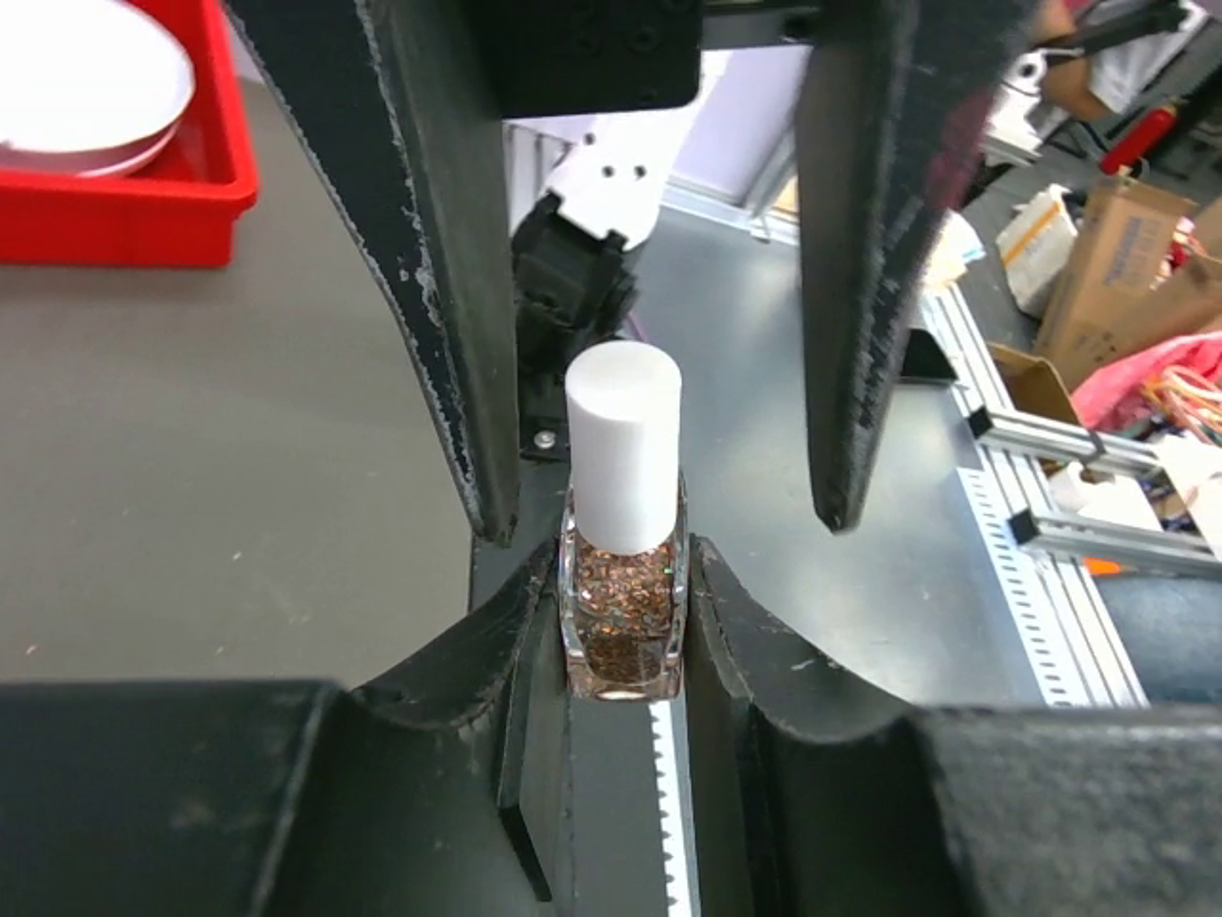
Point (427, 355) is 34.9 centimeters above the table.
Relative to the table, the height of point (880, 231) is 38.7 centimeters.
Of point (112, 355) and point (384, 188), point (384, 188) is higher.
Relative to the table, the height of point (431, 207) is 36.7 centimeters.
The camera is 42.7 centimeters above the table.
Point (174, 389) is 0.0 centimeters above the table.
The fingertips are 30.5 centimeters off the table.
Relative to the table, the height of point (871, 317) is 37.8 centimeters.
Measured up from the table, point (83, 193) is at 7.4 centimeters.
